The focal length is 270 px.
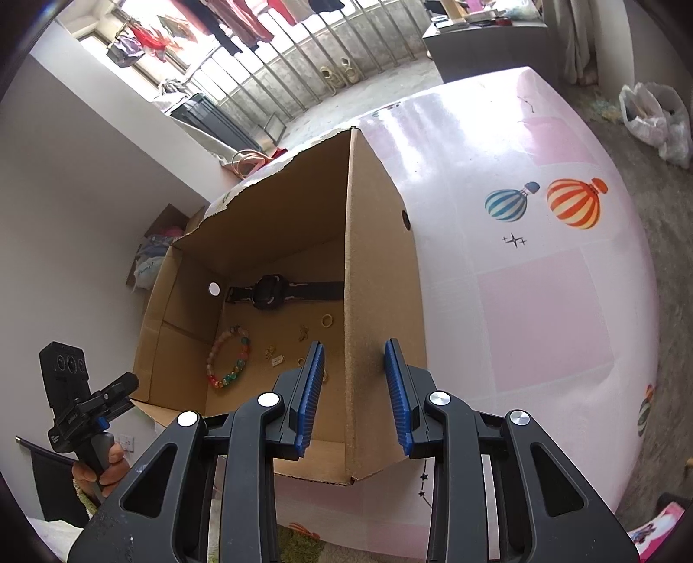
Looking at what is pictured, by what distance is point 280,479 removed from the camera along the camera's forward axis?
164mm

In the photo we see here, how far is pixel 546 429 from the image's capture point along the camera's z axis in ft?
0.33

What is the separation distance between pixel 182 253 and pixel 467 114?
381 millimetres

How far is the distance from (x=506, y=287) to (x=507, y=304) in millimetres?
11

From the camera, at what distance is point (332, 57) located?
139.5cm

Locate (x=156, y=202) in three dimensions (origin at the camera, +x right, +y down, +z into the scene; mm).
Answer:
(-883, -363, 887)

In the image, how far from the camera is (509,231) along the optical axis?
16.3 cm

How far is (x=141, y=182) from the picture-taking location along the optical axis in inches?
30.71

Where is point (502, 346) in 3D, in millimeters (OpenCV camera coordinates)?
(85, 36, 135)

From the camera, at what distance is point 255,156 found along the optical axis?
1067mm

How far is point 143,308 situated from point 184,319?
103.0cm

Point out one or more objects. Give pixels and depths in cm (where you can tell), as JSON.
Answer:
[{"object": "multicolour bead bracelet", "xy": [230, 360]}, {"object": "plastic bag", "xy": [654, 117]}, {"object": "open cardboard box", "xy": [381, 303], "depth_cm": 12.0}, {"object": "black watch", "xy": [271, 292], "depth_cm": 24.9}]

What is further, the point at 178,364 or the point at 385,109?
the point at 385,109

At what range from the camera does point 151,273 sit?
34.04 inches

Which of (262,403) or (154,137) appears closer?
(262,403)

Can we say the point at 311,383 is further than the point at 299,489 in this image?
No

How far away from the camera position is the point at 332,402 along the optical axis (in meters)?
0.18

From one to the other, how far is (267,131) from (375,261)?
2.00 meters
